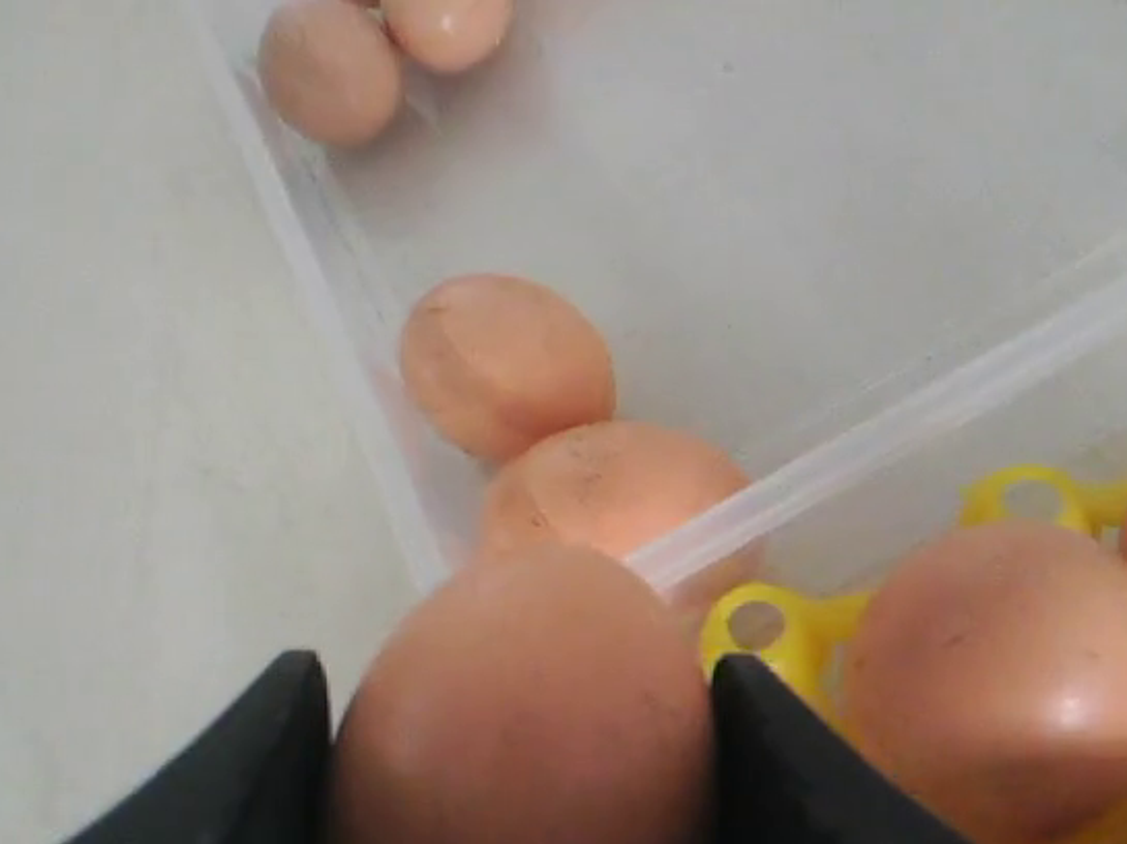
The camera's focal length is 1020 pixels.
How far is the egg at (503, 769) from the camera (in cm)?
10.2
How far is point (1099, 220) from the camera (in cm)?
24.7
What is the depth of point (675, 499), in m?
0.19
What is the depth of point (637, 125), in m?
0.31
